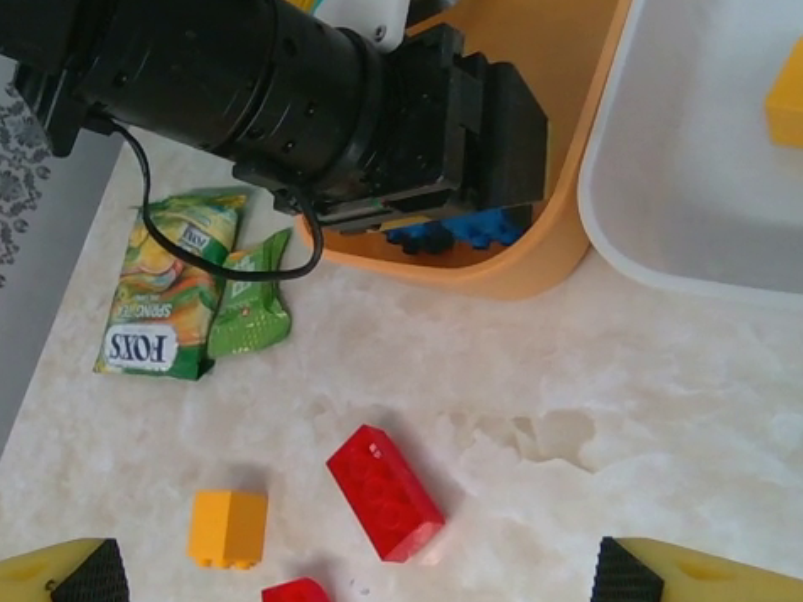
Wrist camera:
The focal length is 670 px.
Making a two-panel strip of the green snack packet at [253, 321] and the red lego at [397, 515] arranged as they are in the photo, which panel goes on the left, the red lego at [397, 515] or the green snack packet at [253, 321]?
the green snack packet
If a caption for this image read 'the red lego at [397, 515] is on the right, the green snack packet at [253, 321] is on the left', would the caption contain an error?
no
If the image is covered over from the bottom upward, is the red lego at [397, 515] hidden before the green snack packet at [253, 321]?
yes
